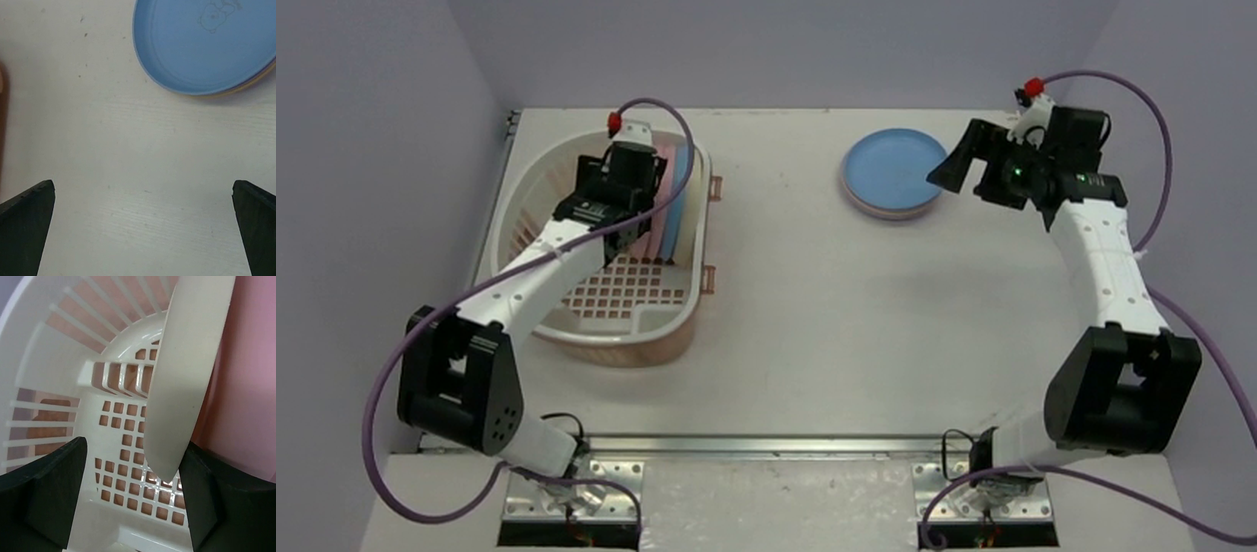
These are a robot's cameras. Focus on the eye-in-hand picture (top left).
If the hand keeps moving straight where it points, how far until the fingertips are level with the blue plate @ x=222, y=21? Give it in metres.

0.23 metres

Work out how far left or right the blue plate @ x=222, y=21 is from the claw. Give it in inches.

3 inches right

